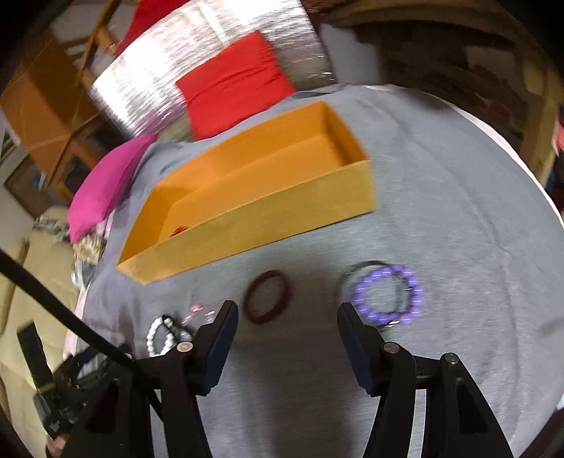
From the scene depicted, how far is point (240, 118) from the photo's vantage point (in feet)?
2.03

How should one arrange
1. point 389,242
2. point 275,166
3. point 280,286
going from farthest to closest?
point 275,166 > point 280,286 > point 389,242

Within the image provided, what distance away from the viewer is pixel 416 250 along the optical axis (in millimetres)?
167

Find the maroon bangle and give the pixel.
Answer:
(269, 296)

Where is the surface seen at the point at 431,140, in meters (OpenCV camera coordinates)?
(0.203, -0.149, 0.223)

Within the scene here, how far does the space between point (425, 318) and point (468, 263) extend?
0.213 feet

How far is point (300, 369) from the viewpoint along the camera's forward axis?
0.15m

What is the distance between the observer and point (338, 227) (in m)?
0.21

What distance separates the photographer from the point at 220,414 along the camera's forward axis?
15.3 centimetres

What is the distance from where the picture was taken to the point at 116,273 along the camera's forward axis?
1.309 feet

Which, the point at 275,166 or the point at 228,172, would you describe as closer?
the point at 275,166

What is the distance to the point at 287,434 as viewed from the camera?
0.412 ft

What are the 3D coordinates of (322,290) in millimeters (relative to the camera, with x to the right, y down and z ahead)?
(32, 37, 186)

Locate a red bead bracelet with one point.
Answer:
(178, 231)

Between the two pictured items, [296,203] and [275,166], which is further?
[275,166]

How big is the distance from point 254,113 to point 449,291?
2.333ft

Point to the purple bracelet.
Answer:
[388,299]

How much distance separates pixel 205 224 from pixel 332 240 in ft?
0.41

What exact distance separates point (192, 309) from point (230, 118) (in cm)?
65.3

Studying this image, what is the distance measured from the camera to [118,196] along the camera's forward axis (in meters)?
0.48
